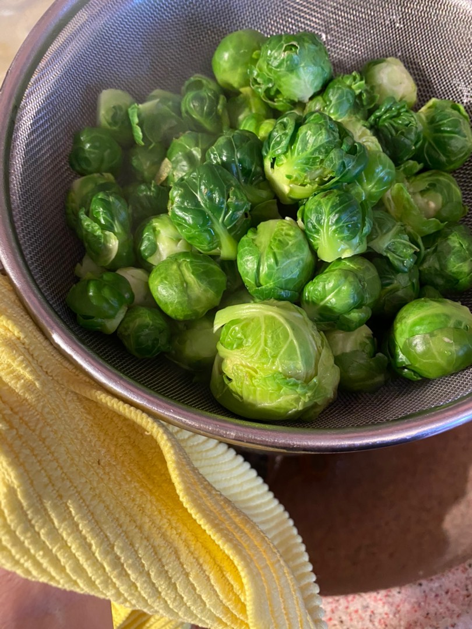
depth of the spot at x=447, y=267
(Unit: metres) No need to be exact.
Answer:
0.25 m
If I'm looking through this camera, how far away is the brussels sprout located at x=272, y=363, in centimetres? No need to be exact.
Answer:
22 cm
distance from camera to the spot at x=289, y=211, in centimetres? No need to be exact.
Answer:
26 cm
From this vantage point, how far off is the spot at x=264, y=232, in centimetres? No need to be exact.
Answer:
23 cm
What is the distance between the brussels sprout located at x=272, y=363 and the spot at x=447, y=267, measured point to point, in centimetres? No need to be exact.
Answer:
8 cm
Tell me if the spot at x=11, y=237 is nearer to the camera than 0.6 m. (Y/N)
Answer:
Y
